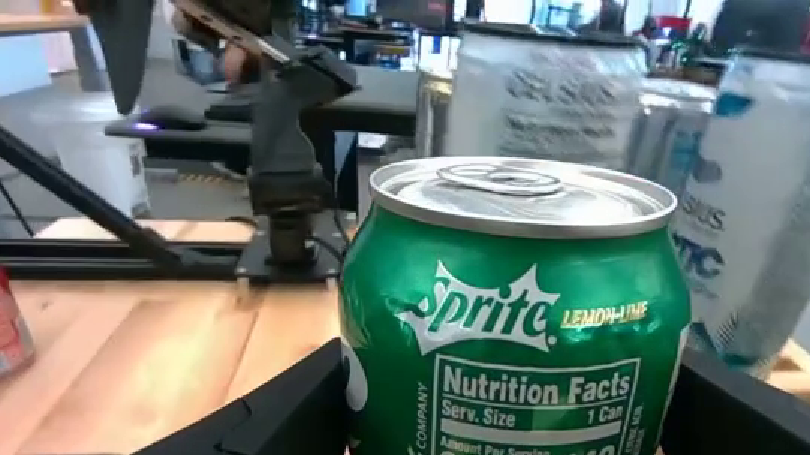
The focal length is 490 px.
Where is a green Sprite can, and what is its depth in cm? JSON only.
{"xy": [515, 301], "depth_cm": 6.8}
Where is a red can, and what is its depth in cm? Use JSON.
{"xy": [9, 344], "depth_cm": 43.3}
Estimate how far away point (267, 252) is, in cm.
63.9
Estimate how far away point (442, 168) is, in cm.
9.3
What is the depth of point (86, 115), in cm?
224.7
